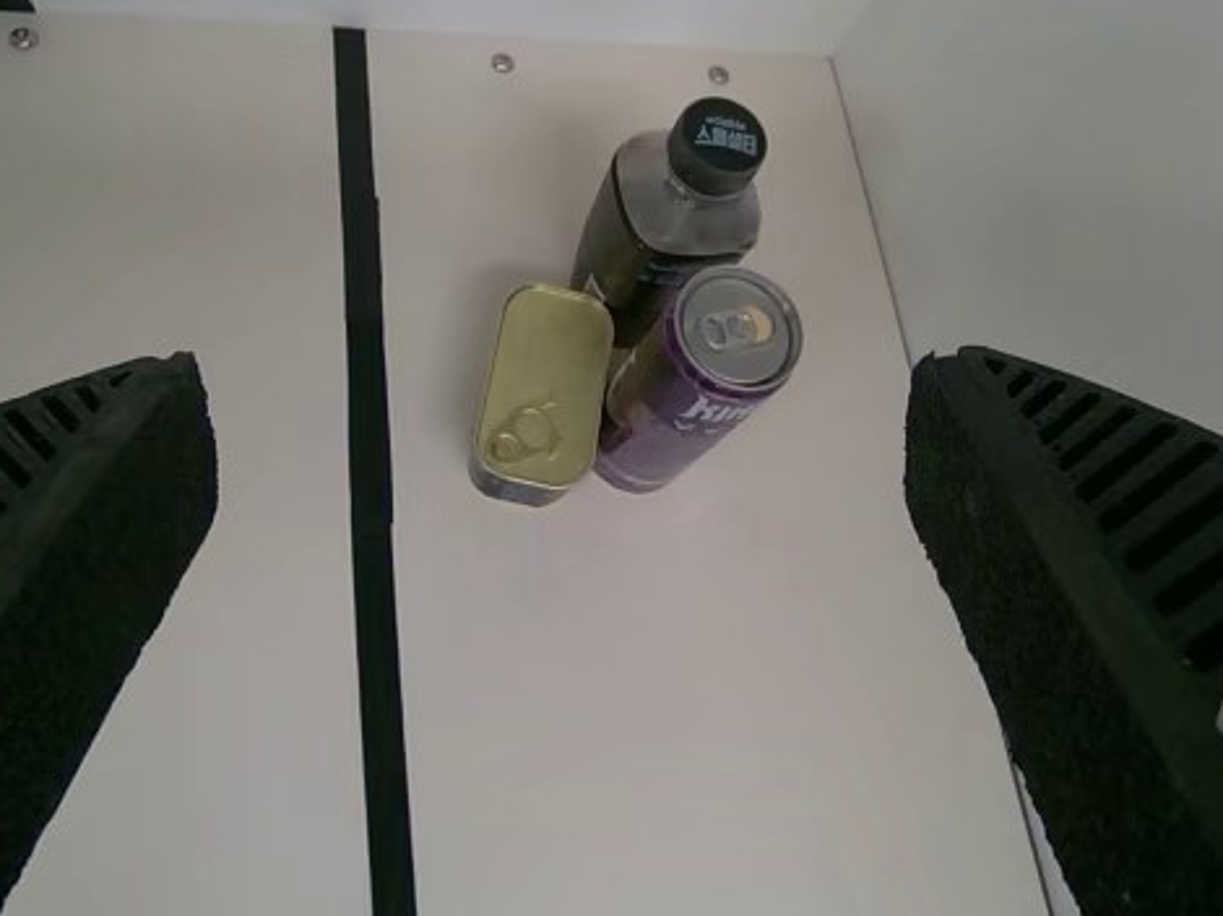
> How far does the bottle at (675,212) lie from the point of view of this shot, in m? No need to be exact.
about 0.45 m
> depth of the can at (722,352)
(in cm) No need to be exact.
about 40 cm
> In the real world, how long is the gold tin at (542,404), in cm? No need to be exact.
about 10 cm
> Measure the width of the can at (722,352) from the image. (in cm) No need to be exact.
about 5 cm
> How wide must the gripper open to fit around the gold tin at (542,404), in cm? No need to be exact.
about 5 cm
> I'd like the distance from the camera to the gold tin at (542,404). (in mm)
about 483 mm
